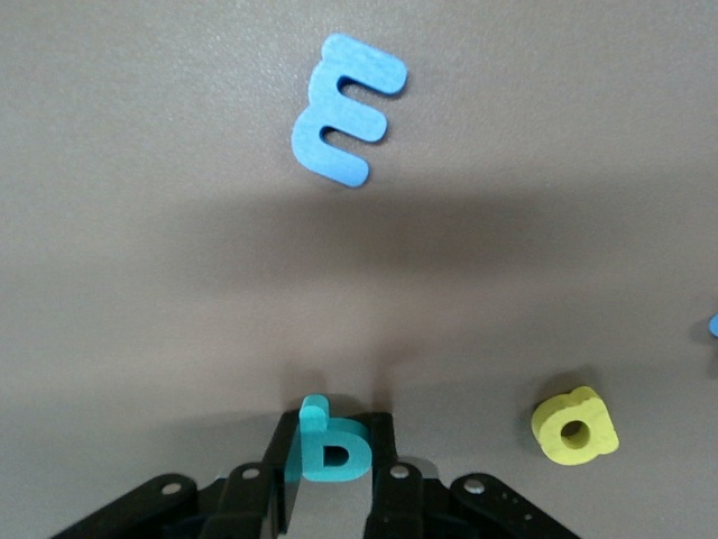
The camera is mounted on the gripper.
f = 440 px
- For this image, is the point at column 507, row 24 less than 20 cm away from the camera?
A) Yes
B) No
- A
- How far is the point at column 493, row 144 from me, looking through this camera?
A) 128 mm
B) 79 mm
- A
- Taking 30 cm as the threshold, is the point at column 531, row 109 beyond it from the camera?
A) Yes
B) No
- B
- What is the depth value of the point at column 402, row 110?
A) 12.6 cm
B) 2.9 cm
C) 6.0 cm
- A
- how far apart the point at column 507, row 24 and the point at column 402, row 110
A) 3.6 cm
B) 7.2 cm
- A
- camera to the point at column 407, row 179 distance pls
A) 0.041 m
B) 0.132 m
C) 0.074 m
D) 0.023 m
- B
